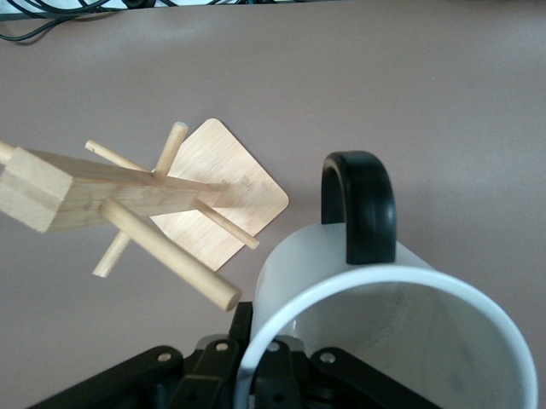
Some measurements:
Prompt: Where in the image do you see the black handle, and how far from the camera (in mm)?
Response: (x=358, y=205), 105 mm

